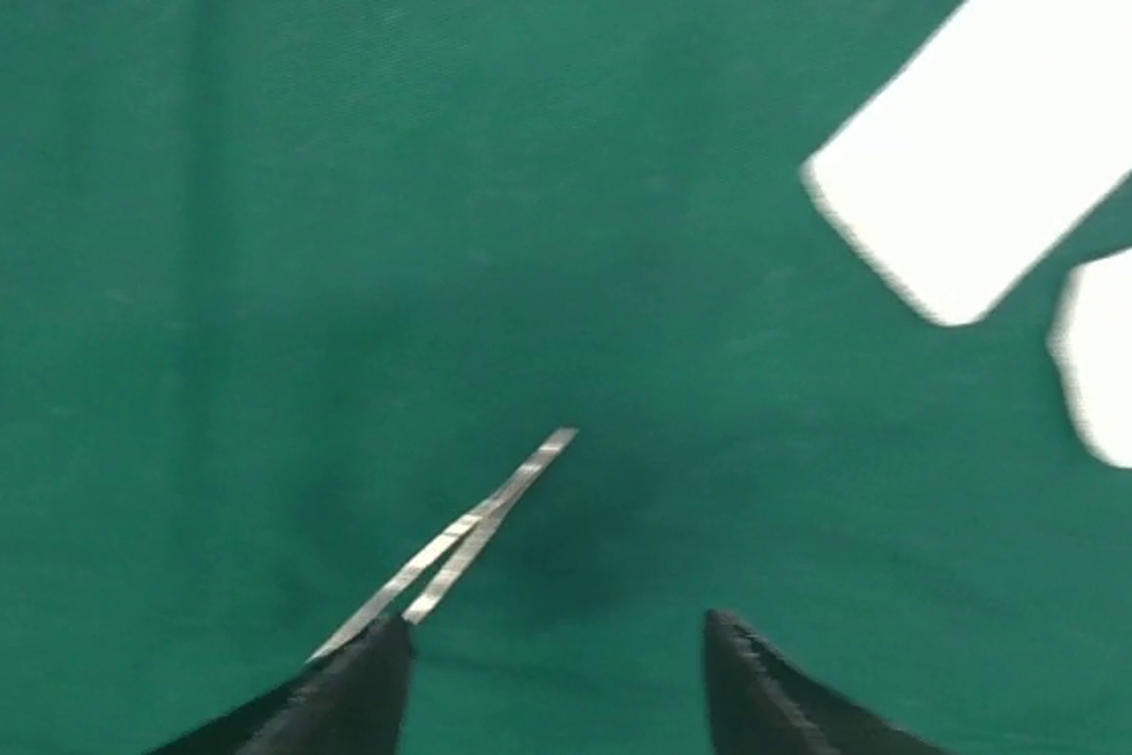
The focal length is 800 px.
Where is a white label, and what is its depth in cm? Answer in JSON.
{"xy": [1033, 100], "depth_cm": 17.2}
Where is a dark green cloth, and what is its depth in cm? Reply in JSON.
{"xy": [288, 263], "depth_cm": 18.2}
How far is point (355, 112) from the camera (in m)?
0.175
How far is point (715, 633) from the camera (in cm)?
13.5
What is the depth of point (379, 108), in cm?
17.5
